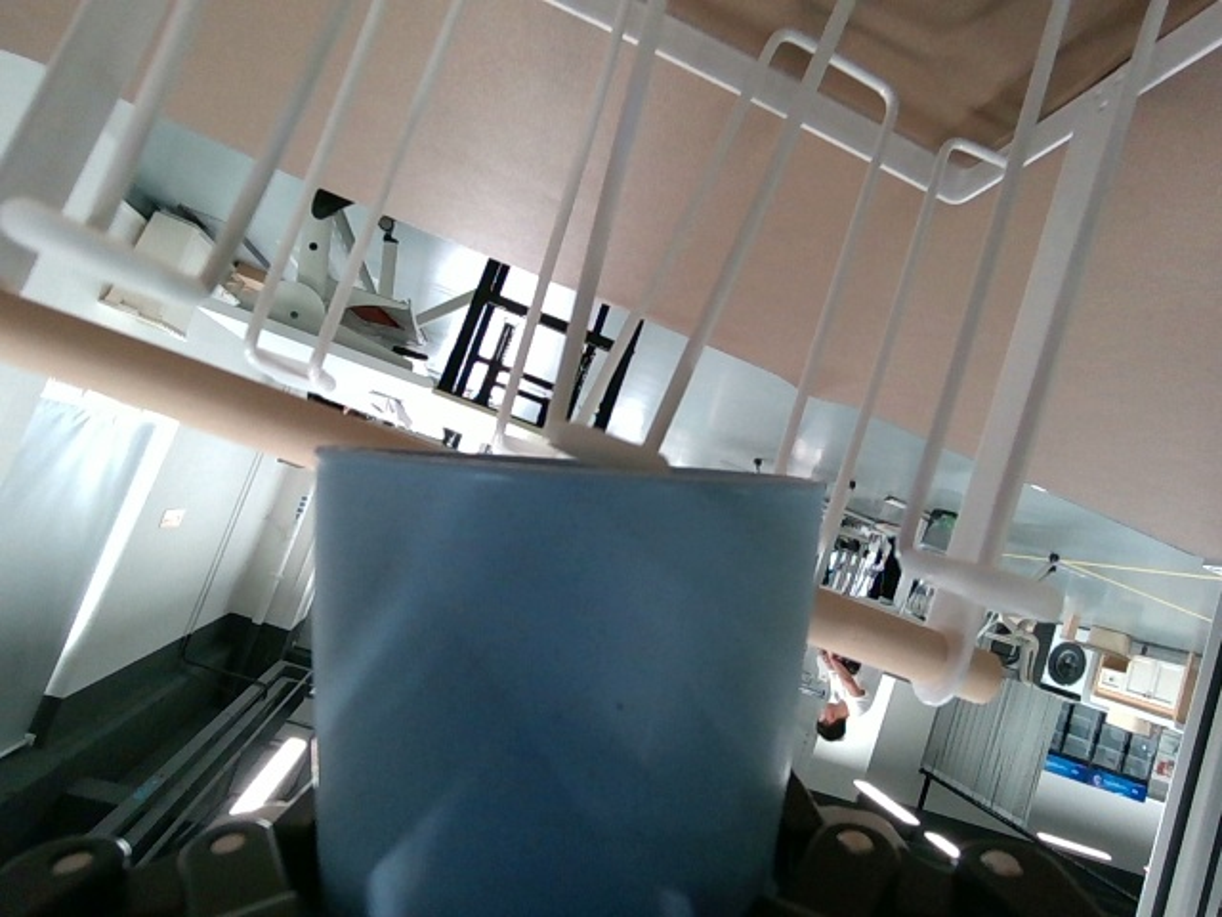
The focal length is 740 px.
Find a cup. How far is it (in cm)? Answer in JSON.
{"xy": [554, 688], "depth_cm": 8.9}
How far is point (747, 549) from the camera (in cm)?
9.4
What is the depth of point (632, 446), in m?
0.127
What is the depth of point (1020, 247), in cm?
28.8
